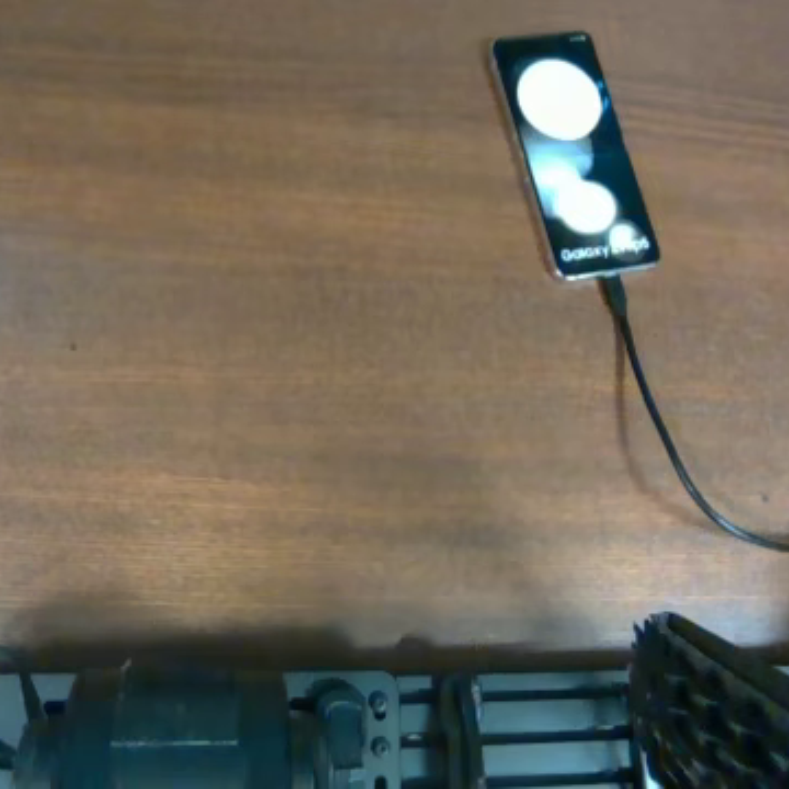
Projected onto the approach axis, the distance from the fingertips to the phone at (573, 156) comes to 39 centimeters.
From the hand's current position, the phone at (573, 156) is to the right.
